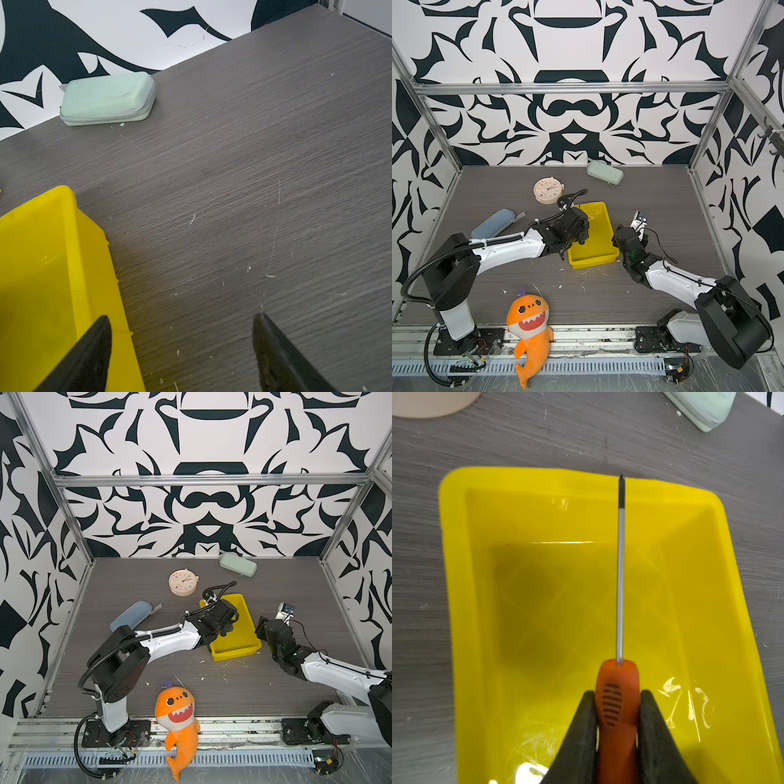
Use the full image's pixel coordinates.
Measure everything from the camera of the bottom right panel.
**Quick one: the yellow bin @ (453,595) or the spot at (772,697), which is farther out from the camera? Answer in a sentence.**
It would be the spot at (772,697).

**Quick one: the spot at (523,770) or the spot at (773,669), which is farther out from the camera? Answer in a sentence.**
It would be the spot at (773,669).

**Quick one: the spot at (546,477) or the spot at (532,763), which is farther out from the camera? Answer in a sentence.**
It would be the spot at (532,763).

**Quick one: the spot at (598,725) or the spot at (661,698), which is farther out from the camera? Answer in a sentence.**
It would be the spot at (661,698).

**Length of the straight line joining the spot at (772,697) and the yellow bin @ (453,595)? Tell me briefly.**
Estimated: 32.5 cm.

